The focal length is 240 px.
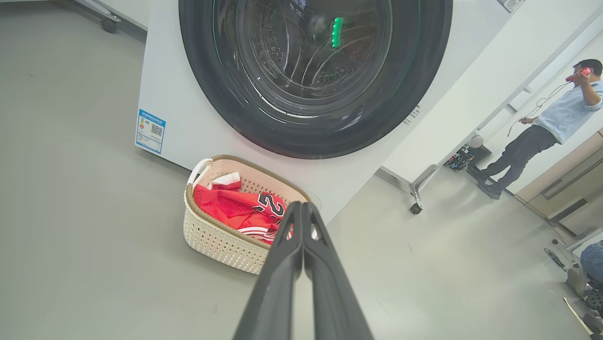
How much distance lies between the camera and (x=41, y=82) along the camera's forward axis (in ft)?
1.870

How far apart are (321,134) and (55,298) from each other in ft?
1.813

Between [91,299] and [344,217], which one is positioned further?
[344,217]

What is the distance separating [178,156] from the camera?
0.624 metres

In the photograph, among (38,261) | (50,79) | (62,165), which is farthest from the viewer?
(50,79)

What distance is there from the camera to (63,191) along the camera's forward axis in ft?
1.422

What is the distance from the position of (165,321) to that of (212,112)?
0.436m

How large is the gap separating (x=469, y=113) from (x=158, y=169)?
1.370m

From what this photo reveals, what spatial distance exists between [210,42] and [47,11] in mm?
862

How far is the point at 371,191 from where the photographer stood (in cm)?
130.2

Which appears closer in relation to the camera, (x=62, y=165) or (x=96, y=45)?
(x=62, y=165)

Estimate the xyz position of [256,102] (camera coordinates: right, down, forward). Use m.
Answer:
(-0.099, -0.151, 0.540)

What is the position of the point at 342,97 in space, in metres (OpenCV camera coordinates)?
(0.094, -0.164, 0.548)

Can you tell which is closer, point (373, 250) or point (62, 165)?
point (62, 165)

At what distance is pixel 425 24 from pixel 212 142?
0.513 meters

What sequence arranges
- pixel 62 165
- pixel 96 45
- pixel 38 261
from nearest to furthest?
pixel 38 261, pixel 62 165, pixel 96 45

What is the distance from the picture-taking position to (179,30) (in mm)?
485

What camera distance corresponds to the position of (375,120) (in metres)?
0.526

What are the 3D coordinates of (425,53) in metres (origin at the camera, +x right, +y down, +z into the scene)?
(0.237, -0.222, 0.462)

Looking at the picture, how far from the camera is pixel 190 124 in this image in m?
0.580

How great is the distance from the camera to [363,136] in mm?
543

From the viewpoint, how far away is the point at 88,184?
1.553 feet

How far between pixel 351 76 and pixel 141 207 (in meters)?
0.547
